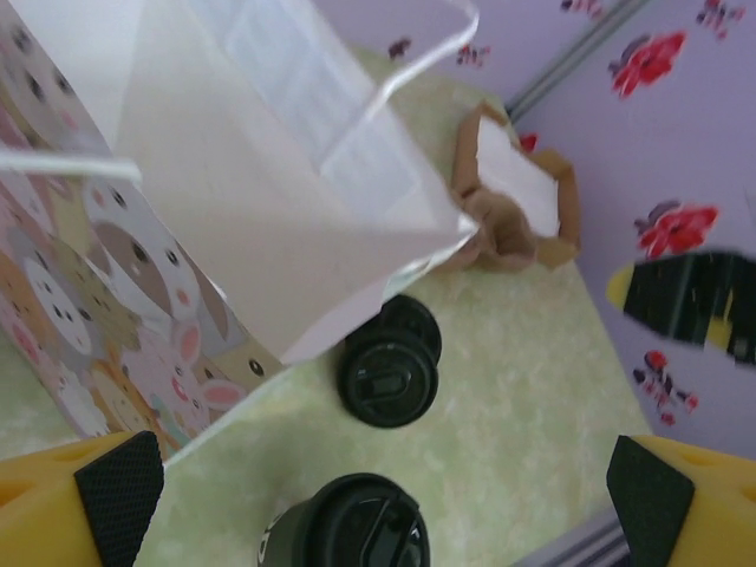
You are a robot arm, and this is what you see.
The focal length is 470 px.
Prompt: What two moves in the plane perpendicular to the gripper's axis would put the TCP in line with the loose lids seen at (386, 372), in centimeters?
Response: 0.2 to the right, then 18.8 down

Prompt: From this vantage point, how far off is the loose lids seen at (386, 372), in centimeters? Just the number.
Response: 39.7

